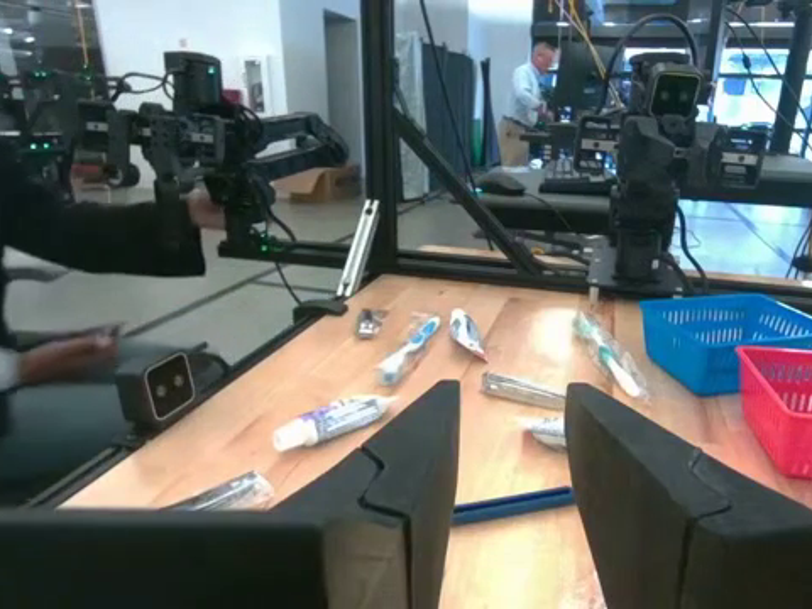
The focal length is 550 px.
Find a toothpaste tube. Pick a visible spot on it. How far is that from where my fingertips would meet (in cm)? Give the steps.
Where the fingertips would meet: pixel (526, 400), depth ≈ 10.9 cm
Toothpaste tube: pixel (351, 413), depth ≈ 42.8 cm
Ahead = object depth − fingertip depth = 42.8 − 10.9 = 31.9 cm
Right of the fingertips ≈ -10.5 cm
Down from the fingertips ≈ 6.4 cm
Total distance = √(ahead² + right² + down²) = √(31.9² + (-10.5)² + 6.4²) = 34.2 cm
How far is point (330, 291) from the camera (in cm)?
81.7
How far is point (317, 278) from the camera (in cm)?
86.3
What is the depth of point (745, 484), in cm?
6.6
